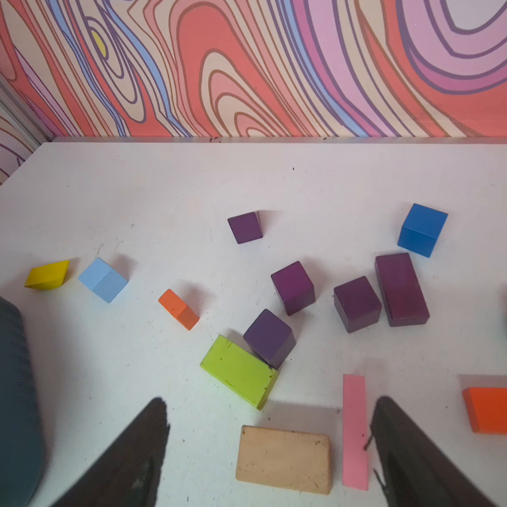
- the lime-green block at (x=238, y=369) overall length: 6.2 cm
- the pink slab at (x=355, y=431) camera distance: 18.8 cm
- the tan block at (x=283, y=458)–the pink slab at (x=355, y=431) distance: 5.0 cm
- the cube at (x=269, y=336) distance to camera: 23.3 cm
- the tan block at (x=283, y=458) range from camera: 18.7 cm
